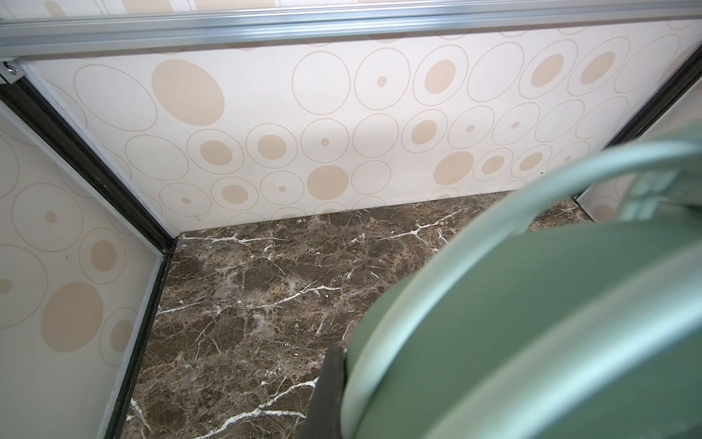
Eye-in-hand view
Prompt: Range to the surface at column 367, row 162 (m)?
Response: The depth is 0.589 m.

Prompt: Check if the surface at column 443, row 189 is closer to camera than the surface at column 72, row 193. Write 1 for yes and 0 for no.
Response: 0

Prompt: How far apart, point to point, are the surface at column 367, row 162 and the surface at column 562, row 156 (m)?
Response: Just about 0.549 m.

Prompt: Which is closer: the surface at column 300, row 78, the surface at column 562, row 156?
Response: The closer one is the surface at column 300, row 78.

Prompt: I want to know how far the surface at column 232, row 364 is from the camera. Measure in m.
Response: Somewhere near 0.463 m.

Prompt: Estimate the camera's range to the surface at column 329, row 295. Measure in m.
Response: That's 0.543 m.

Prompt: Work out how far the surface at column 232, row 364 is from the surface at column 329, row 295. Measure in m.
Response: Around 0.219 m, point to point.

